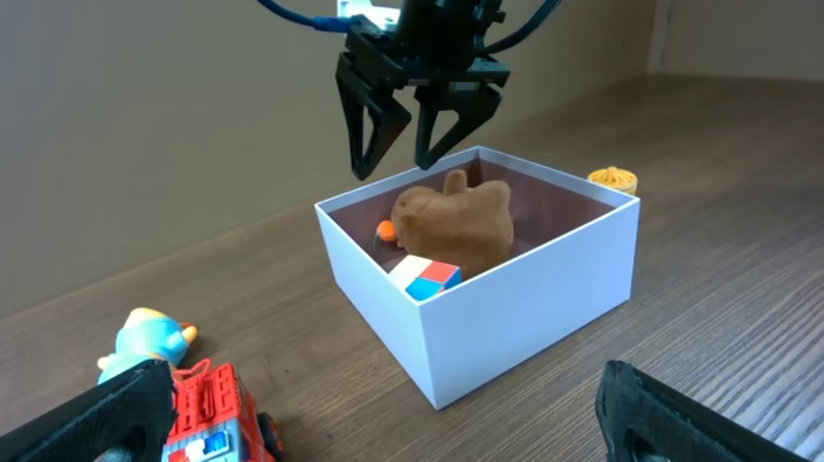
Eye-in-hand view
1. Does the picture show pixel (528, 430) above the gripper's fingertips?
no
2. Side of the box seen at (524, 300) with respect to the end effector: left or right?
right
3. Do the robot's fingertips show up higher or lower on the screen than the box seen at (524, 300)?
lower
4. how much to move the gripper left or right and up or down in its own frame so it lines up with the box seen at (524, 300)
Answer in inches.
right 3.6 in and down 3.9 in
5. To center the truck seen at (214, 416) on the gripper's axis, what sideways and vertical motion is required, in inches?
left 3.7 in and down 5.0 in
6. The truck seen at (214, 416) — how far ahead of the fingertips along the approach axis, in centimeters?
around 10.0 cm
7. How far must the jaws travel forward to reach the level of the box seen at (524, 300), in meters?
around 0.169 m
